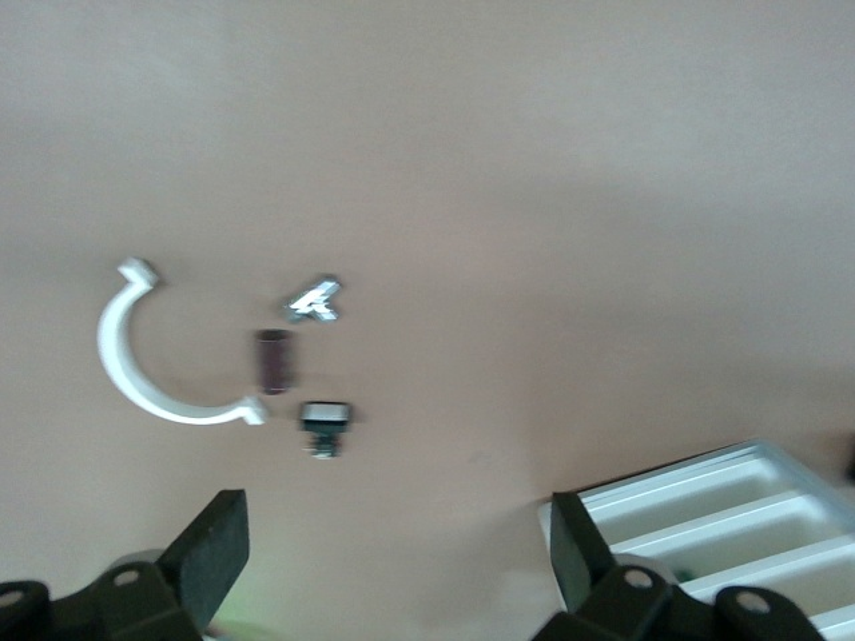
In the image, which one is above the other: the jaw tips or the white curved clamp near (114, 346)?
the white curved clamp near (114, 346)
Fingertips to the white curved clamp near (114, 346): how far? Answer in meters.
0.447 meters
